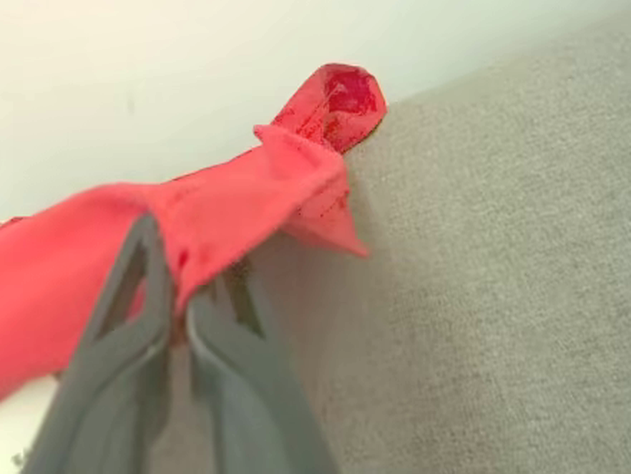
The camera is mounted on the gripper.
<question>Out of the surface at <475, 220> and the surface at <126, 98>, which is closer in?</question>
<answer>The surface at <475, 220></answer>
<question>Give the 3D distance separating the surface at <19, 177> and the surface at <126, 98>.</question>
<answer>11.9 cm</answer>
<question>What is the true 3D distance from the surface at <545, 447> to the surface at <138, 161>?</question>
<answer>39.0 cm</answer>
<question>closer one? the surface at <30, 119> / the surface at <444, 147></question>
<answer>The surface at <444, 147></answer>
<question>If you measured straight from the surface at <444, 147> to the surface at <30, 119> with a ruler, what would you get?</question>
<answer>32.1 cm</answer>
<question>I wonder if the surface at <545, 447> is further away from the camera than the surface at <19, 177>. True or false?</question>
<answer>False</answer>
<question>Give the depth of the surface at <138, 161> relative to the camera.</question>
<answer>52.2 cm</answer>
